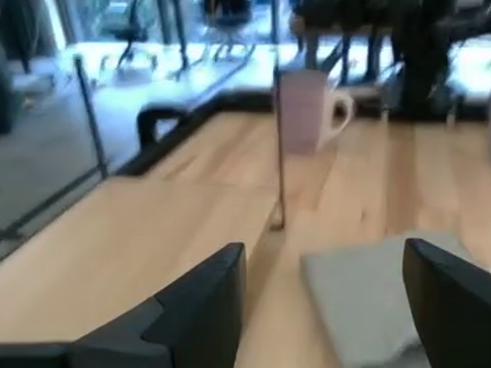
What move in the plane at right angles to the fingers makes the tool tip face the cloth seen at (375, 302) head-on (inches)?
Right by 2.5 inches / down by 5.8 inches.
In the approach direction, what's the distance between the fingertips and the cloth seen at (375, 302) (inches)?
~7.4 inches.
